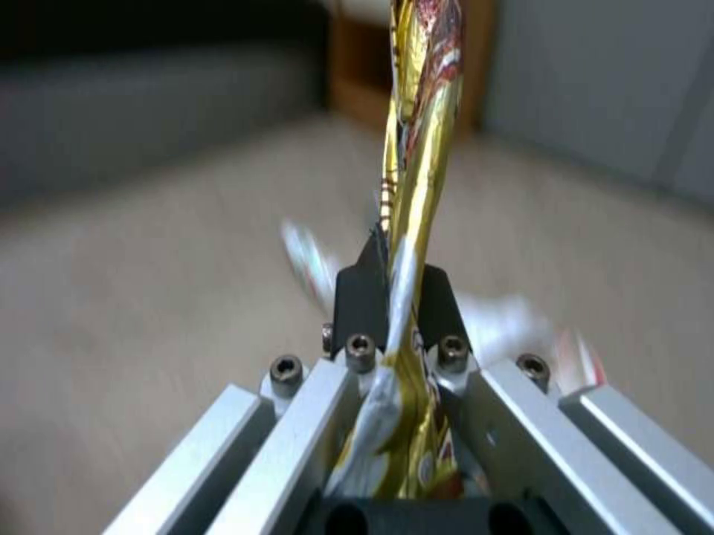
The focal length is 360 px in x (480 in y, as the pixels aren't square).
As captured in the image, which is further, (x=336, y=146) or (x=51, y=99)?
(x=336, y=146)

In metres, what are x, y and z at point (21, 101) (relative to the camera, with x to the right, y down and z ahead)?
(-0.562, -0.208, 0.608)

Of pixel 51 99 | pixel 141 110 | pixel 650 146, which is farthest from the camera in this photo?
pixel 650 146

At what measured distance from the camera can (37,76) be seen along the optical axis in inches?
24.12

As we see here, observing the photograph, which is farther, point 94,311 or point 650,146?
point 650,146

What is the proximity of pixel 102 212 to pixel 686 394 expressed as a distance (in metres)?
0.982

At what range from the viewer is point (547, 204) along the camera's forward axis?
2.981 feet

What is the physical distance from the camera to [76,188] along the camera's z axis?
711 mm

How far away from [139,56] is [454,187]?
72.7 cm

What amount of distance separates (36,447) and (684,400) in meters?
0.787

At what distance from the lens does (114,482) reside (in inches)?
13.89

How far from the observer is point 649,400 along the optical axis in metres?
0.490

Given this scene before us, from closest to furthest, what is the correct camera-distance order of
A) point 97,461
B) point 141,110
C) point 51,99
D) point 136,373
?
point 97,461
point 136,373
point 51,99
point 141,110

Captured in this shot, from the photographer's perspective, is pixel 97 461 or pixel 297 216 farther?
pixel 297 216

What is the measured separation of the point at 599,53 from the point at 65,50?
126.0 centimetres

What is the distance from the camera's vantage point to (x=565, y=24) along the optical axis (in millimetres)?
1037

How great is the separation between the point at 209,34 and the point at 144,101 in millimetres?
194

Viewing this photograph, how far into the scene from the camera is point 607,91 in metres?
1.030

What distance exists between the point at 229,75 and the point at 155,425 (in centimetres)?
70.4

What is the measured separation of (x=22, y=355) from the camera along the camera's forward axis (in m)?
0.446

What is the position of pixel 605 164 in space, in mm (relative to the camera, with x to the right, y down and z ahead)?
(744, -231, 1086)

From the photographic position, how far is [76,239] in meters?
0.619

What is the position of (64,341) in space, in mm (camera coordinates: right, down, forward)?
(-378, 72, 467)
